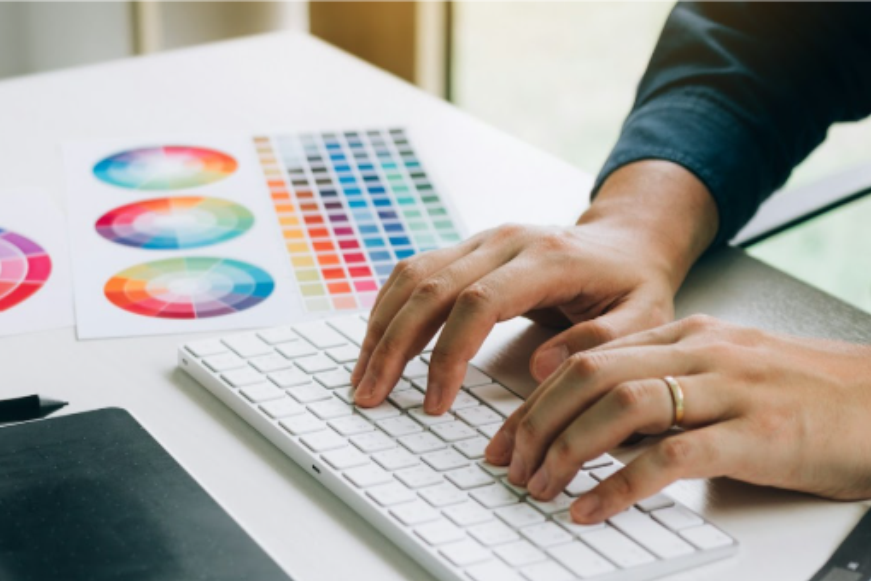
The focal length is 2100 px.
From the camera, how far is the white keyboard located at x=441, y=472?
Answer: roughly 92.6 centimeters
